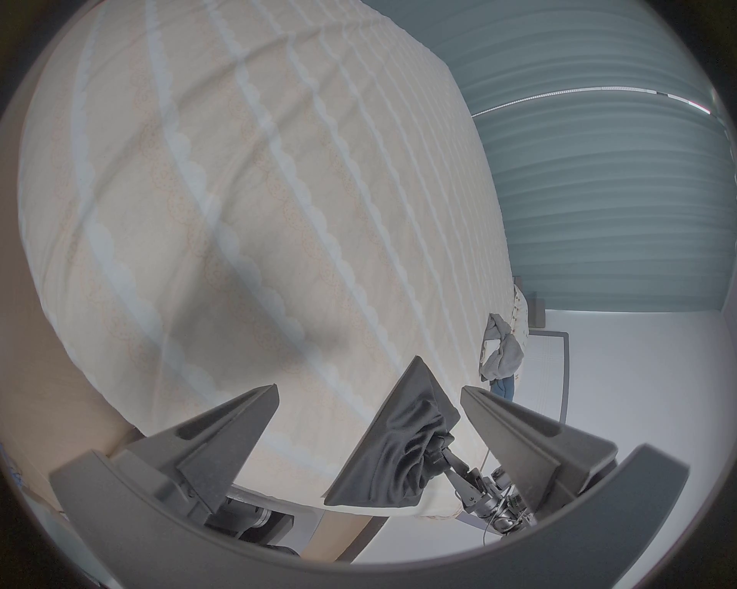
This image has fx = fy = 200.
What is the depth value of the spot at pixel column 513, row 410? Tell me briefly.
I'd say 56 mm.

Tell me how far into the scene the spot at pixel column 523, row 187 sits, measured from the camera. Tell me briefly.
Roughly 1025 mm.

Which has the larger depth value, the spot at pixel column 372, row 374 or the spot at pixel column 422, row 403? Tell me briefly.
It's the spot at pixel column 422, row 403.

Going by depth from the camera, is the spot at pixel column 380, row 245 the nearer one relative to the spot at pixel column 471, row 300? Write 1 for yes and 0 for no.
1

Are the camera and the spot at pixel column 256, row 225 separated by more than 80 mm? Write 1 for yes and 0 for no.
1

Estimate the true distance between the spot at pixel column 422, row 403 and the spot at pixel column 523, row 187. Tell me briefly.
Best guess: 1519 mm.

I need the actual distance from the spot at pixel column 380, row 245 to the spot at pixel column 256, row 225, not the on-screen one. Tell me briefly.
Roughly 137 mm in a straight line.

